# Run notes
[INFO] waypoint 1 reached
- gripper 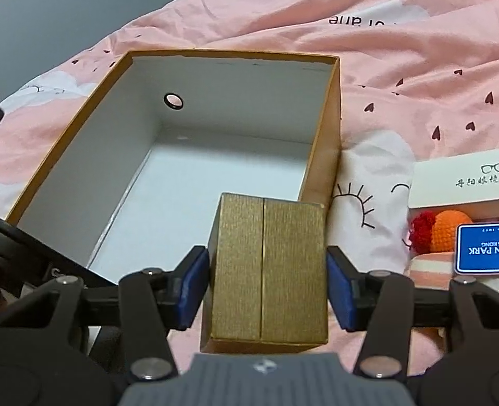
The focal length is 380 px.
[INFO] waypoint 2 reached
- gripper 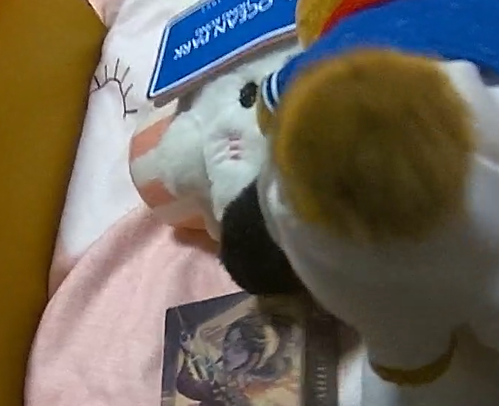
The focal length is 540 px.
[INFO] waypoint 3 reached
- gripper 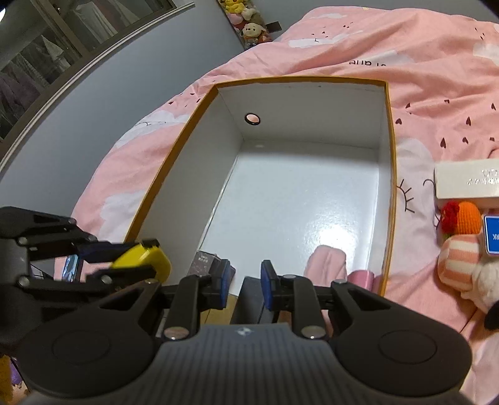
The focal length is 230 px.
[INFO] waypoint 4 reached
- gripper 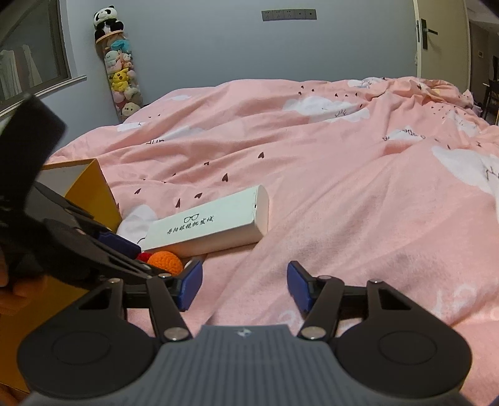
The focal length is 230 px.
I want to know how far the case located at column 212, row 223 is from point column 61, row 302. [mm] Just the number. 197
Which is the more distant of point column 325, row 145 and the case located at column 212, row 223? point column 325, row 145
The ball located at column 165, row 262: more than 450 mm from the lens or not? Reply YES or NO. NO
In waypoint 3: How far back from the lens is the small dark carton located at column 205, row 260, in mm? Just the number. 238
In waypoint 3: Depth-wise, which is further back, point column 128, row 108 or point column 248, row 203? point column 128, row 108
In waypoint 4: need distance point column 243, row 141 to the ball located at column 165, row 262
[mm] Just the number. 272
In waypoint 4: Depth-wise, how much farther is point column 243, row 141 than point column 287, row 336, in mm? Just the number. 362
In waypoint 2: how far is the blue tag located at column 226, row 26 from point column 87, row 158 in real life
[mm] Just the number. 148
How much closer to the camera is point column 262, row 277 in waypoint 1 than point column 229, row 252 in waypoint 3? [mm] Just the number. 163
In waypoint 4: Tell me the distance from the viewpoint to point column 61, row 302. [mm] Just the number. 185
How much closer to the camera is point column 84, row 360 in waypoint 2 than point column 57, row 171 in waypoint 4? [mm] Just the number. 69
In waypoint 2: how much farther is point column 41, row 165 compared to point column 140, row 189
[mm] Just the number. 64
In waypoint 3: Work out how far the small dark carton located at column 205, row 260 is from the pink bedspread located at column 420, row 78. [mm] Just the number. 440
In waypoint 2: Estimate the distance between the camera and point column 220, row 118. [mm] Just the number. 158
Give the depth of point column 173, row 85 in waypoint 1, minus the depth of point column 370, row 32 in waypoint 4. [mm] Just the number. -814
